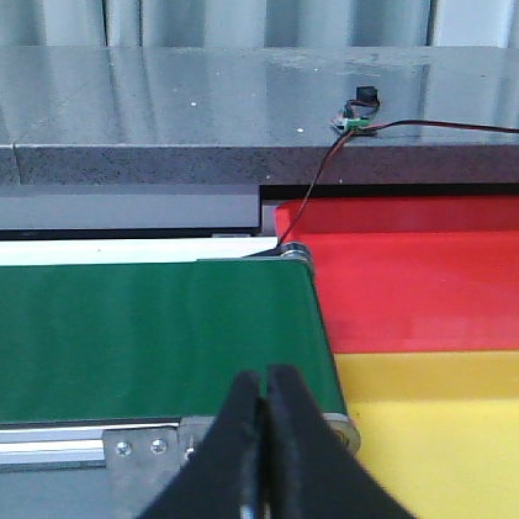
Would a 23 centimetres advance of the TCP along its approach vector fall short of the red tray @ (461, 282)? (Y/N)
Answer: Y
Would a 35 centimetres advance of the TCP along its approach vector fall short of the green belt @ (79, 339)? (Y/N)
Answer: N
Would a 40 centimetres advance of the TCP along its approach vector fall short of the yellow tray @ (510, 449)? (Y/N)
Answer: N
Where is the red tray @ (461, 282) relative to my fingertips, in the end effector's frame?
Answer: The gripper should go 0.167 metres right, 0.137 metres down and 0.382 metres forward.
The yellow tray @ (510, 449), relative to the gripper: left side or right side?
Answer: Right, I think.
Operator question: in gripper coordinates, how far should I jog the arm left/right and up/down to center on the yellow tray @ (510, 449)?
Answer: Go 0.138 metres right and 0.156 metres down.
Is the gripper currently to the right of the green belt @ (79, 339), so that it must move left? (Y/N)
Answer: Y
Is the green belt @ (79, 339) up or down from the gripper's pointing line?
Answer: Move down.
